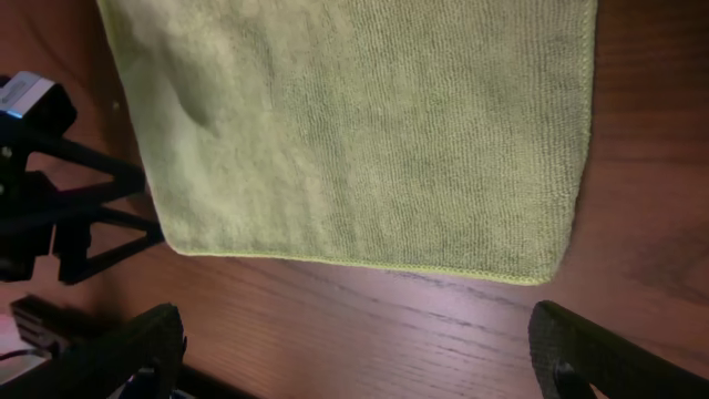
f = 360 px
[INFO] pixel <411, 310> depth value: 21.2 cm.
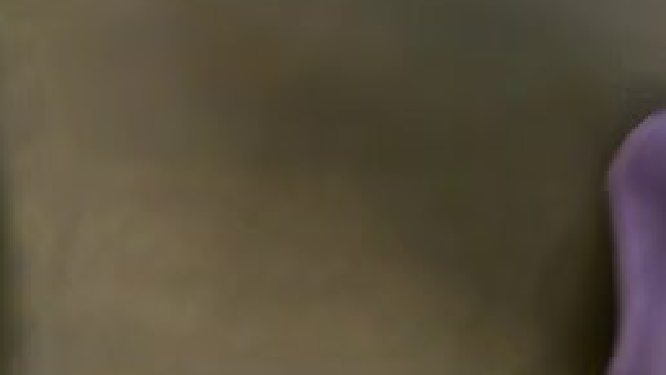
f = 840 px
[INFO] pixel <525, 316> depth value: 29.1 cm.
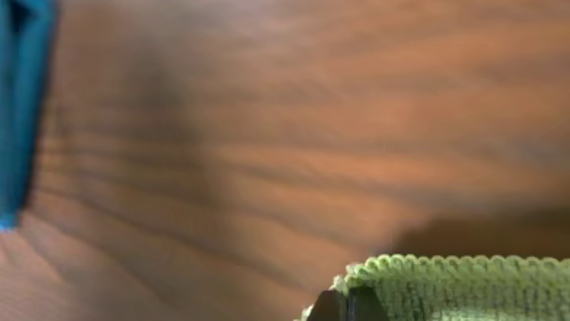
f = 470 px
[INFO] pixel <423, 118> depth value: 10.3 cm.
